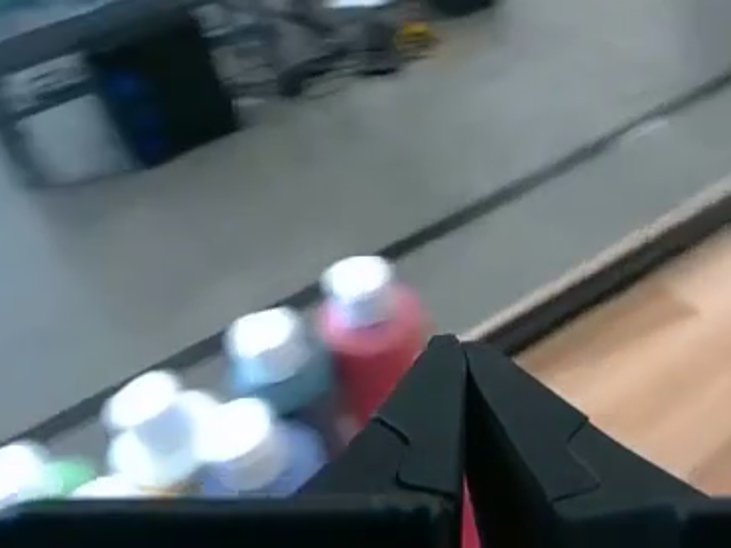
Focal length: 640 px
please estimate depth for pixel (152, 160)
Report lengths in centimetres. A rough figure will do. Approx. 258 cm
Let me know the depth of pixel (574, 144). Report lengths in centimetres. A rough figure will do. Approx. 212 cm
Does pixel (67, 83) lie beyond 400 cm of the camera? No
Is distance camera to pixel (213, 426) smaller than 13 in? Yes
